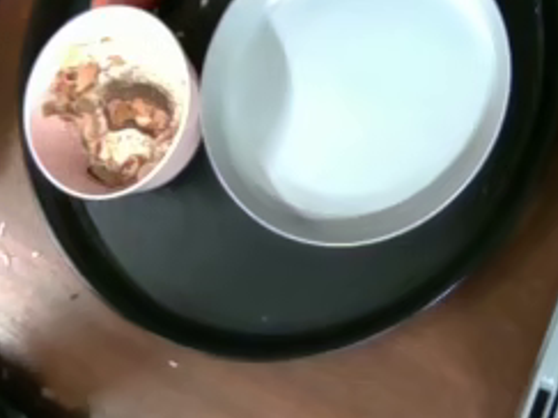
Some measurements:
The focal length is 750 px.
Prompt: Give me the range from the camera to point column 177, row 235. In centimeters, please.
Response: Maybe 48.5 cm.

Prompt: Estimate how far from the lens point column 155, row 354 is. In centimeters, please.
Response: Roughly 48.5 cm from the viewpoint.

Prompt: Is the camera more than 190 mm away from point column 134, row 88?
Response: Yes.

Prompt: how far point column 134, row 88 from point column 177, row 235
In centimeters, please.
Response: My estimate is 9.7 cm.

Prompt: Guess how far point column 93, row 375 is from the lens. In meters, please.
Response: That's 0.502 m.

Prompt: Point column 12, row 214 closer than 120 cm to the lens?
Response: Yes.

